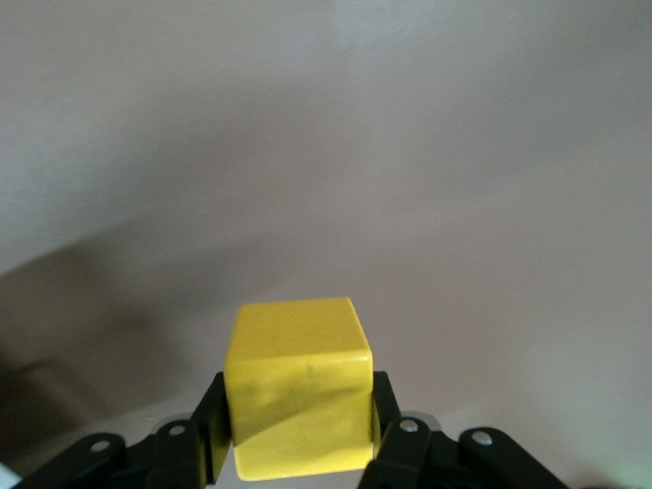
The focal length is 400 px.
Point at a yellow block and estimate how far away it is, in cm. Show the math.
Position in the image: (297, 366)
Edge pixels: (227, 394), (372, 380)
Span in pixels = √((372 - 227)² + (394 - 380)²) = 146 px
Actual span ≈ 5.1 cm
Depth = focal length · actual span / span in pixels = 400 · 5.1 / 146 = 14.0 cm
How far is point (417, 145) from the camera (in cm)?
33.0
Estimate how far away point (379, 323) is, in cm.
40.5
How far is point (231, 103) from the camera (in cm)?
30.3
